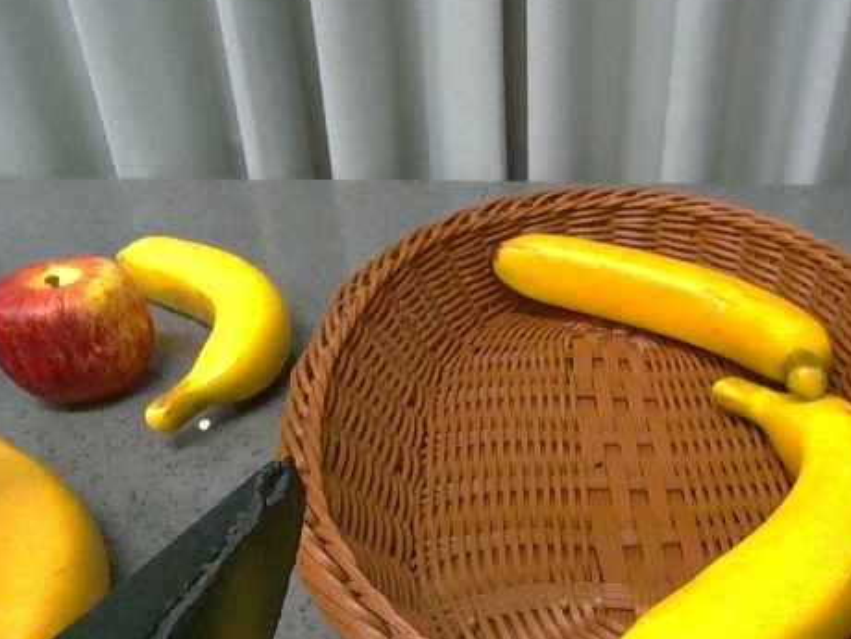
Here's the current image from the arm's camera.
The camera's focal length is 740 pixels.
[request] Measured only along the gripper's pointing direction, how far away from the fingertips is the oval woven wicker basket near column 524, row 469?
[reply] around 16.0 cm
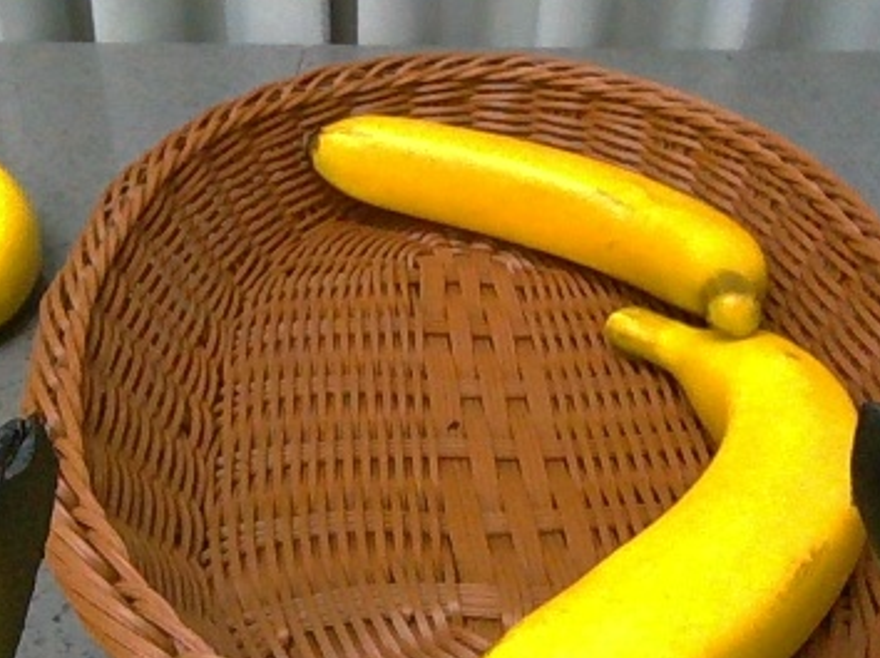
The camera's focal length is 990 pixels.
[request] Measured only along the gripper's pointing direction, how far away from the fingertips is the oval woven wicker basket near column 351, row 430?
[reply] around 16.0 cm
